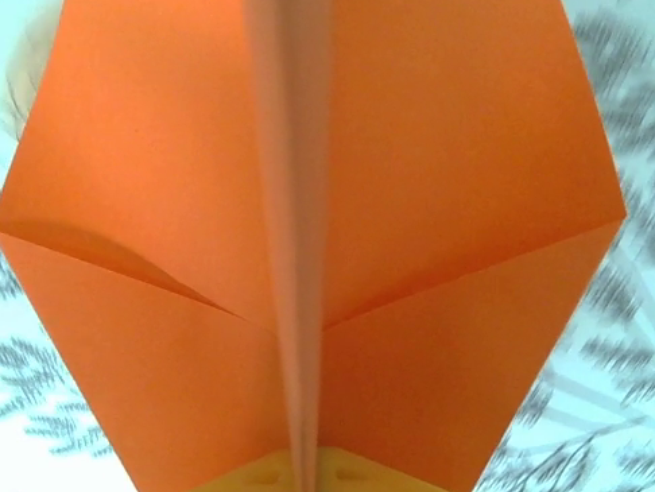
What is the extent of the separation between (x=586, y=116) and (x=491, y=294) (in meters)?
0.034

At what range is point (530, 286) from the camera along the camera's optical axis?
8.5cm

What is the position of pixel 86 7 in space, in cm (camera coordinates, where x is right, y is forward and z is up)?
(-3.6, 7.9, 3.6)

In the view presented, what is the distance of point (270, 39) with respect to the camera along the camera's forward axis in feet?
0.259

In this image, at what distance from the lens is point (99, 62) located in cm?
7.8

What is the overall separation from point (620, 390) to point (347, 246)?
0.297 ft

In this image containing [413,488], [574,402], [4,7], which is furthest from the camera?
[574,402]

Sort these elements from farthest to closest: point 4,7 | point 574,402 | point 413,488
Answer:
point 574,402, point 4,7, point 413,488

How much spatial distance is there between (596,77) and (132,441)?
118 millimetres

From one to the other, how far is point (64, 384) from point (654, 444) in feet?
0.468

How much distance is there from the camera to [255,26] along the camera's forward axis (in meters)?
0.080

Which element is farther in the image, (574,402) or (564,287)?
(574,402)

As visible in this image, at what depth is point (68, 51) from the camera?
0.079m

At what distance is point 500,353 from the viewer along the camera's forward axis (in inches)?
3.35

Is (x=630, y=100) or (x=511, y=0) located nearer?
(x=511, y=0)

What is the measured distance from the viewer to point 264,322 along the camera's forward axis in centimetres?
8.0

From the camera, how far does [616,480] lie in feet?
0.431

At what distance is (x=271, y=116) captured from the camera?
0.262 ft

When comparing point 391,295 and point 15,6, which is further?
point 15,6

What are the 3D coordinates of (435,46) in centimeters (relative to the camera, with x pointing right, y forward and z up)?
(1.6, 8.0, 2.9)

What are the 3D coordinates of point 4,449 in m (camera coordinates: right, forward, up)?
(-0.074, 0.114, -0.047)
